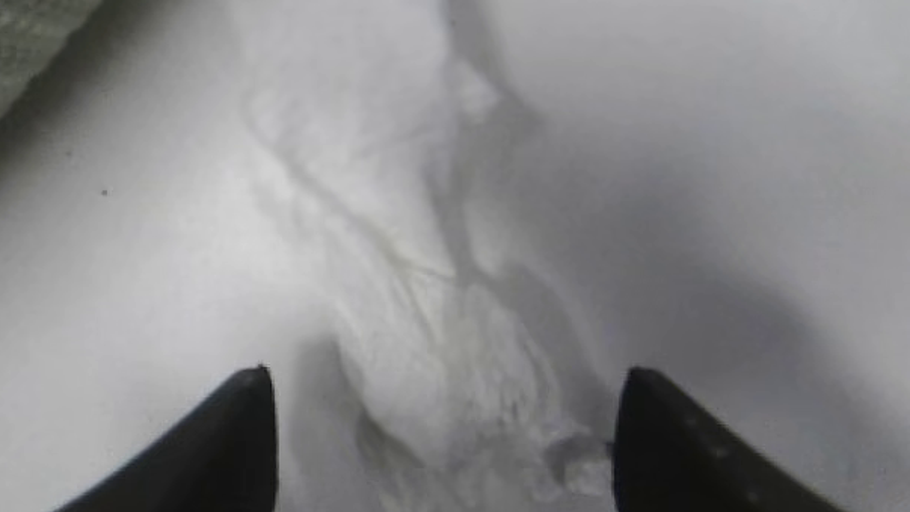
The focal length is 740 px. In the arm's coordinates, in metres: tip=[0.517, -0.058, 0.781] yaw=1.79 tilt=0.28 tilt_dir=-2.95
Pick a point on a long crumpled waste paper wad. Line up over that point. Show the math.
Long crumpled waste paper wad: pixel (429, 325)
Where the gripper would land: (443, 406)
Gap right in the picture: about -0.002 m
Gap up in the picture: about 0.014 m
Picture right, in the arm's axes = (cos(yaw), sin(yaw)) = (cos(1.79), sin(1.79)) = (-0.217, 0.976)
Picture up, in the arm's axes = (-sin(yaw), cos(yaw)) = (-0.976, -0.217)
Move = gap right * picture right + gap up * picture up = -0.002 * (-0.217, 0.976) + 0.014 * (-0.976, -0.217) = (-0.013, -0.005) m
New position = tip + move = (0.517, -0.058) + (-0.013, -0.005) = (0.504, -0.063) m
Distance to move = sqrt((-0.013)^2 + (-0.005)^2) = 0.014 m
Lined up before the move (within 0.02 m)? 0.014 < 0.02, so yes
